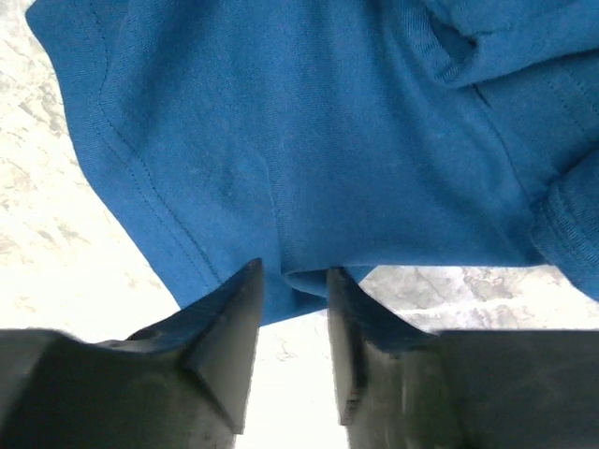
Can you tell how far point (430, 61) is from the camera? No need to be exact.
About 11 centimetres.

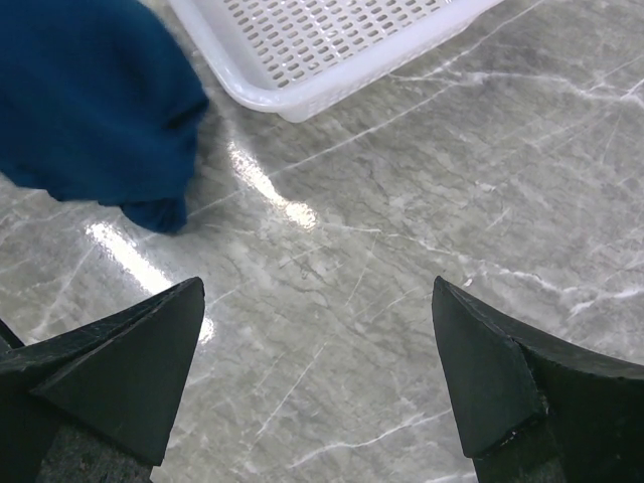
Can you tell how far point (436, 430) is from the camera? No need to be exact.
About 30 centimetres.

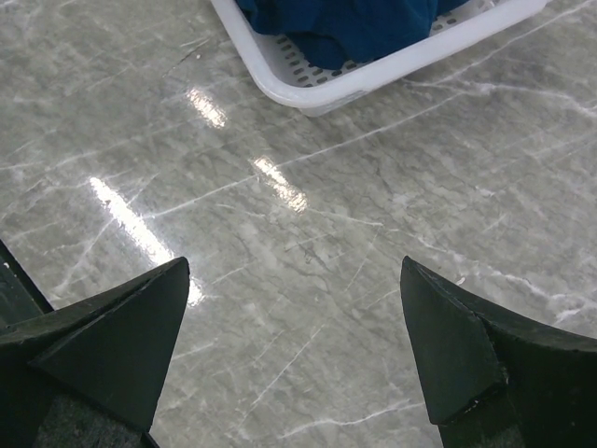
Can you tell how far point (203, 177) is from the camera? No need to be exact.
About 34 centimetres.

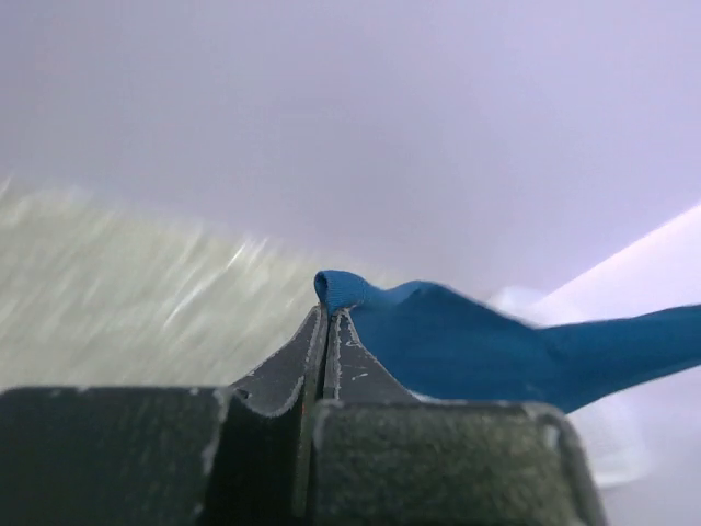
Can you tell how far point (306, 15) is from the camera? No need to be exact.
About 42 centimetres.

